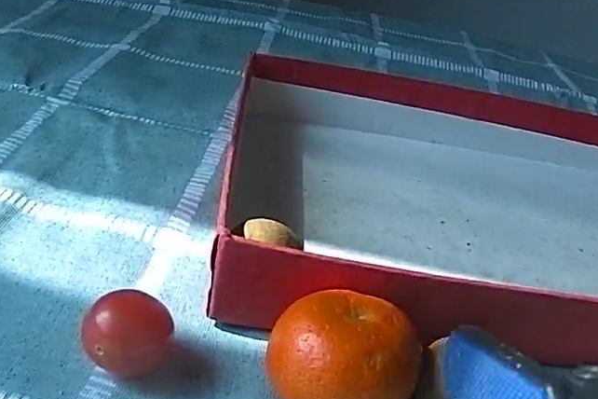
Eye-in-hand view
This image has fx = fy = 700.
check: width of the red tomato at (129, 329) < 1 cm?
No.

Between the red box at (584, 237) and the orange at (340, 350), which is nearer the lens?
orange

